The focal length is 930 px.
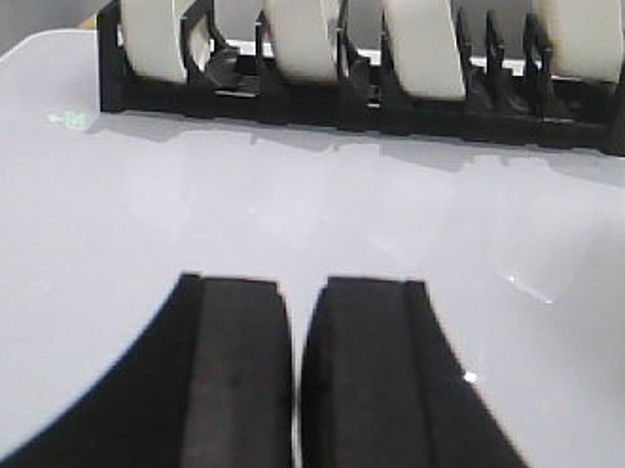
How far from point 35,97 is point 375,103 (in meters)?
0.276

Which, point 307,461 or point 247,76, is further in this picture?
point 247,76

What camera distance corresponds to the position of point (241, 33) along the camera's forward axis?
94.3cm

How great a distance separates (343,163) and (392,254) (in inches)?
5.11

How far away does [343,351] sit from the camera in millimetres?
98

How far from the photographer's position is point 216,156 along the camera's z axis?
2.152ft

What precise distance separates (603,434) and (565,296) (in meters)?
0.112

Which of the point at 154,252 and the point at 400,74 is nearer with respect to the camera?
the point at 154,252

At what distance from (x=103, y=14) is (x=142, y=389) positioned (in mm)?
652

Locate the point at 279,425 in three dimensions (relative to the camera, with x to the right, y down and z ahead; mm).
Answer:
(-3, 17, 88)

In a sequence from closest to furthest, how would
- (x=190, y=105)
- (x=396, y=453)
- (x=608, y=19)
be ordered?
(x=396, y=453) → (x=608, y=19) → (x=190, y=105)

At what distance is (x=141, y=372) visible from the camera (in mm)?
93

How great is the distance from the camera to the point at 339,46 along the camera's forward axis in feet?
2.376

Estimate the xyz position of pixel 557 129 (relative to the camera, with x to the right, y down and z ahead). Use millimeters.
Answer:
(183, -78, 692)

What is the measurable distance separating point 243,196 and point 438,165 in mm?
150

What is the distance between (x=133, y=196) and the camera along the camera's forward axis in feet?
1.951

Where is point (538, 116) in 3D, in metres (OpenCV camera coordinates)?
(0.171, -0.089, 0.699)

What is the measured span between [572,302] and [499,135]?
21.6cm

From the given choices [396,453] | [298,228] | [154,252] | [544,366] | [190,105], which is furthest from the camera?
[190,105]

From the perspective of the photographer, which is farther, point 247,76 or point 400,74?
point 247,76

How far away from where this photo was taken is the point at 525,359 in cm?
46.1

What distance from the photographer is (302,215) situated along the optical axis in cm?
58.4

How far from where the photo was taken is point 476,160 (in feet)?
2.225
